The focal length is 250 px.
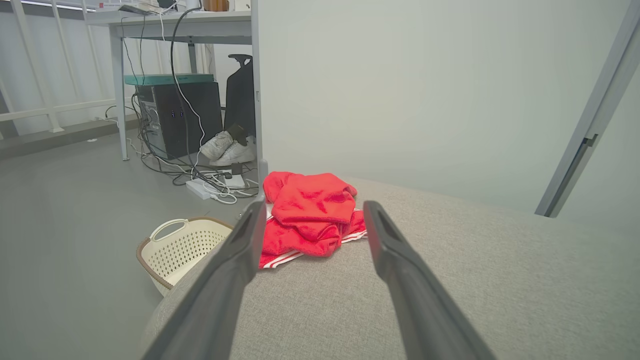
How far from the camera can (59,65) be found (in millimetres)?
1838

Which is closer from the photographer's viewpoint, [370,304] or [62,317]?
[370,304]

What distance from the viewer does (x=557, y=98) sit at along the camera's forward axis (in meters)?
0.61

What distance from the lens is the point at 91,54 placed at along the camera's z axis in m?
2.02

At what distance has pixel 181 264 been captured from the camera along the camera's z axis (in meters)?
0.76

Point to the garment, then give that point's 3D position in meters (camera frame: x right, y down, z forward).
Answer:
(310, 215), at (-0.014, 0.034, 0.350)

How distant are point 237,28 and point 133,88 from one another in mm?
1078

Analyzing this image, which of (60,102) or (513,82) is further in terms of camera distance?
(60,102)

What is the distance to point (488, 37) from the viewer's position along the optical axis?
612 mm

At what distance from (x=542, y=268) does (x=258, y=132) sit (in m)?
0.93

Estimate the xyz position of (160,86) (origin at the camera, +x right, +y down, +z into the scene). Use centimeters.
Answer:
(-95.4, -62.8, 143.3)

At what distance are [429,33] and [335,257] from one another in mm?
673

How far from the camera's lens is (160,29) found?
1.03 metres

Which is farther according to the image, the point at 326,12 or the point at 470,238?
the point at 326,12

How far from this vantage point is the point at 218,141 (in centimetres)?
147.8

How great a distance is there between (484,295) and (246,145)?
1.56m

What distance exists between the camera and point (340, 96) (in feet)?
2.67

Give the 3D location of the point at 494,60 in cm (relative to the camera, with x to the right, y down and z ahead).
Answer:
(45.6, -34.5, 62.5)
